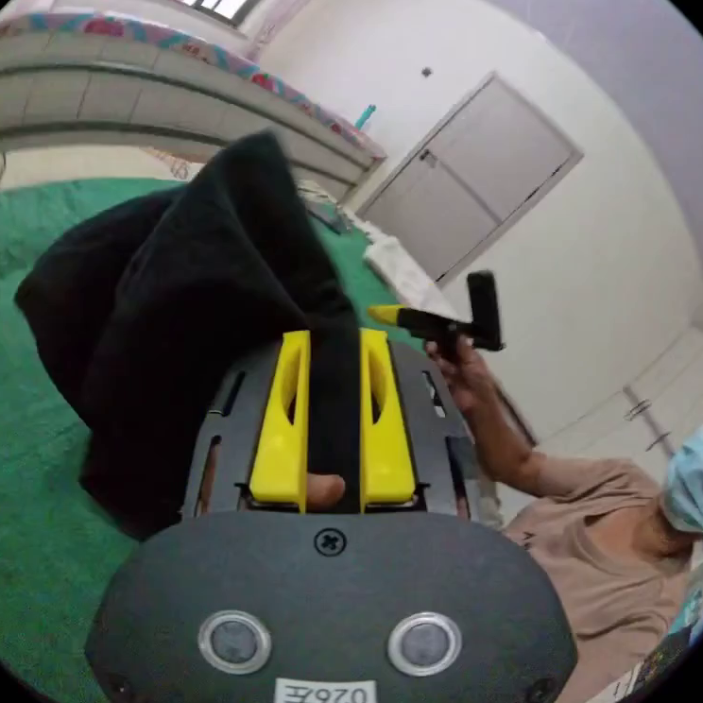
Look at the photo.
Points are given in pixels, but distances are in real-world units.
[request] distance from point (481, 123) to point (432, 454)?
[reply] 273.9 centimetres
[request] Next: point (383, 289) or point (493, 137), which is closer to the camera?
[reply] point (383, 289)
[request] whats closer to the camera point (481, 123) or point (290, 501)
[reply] point (290, 501)
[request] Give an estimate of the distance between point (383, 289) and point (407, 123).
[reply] 218.5 centimetres
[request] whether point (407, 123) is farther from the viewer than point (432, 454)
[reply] yes
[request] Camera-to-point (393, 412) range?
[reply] 8.4 centimetres
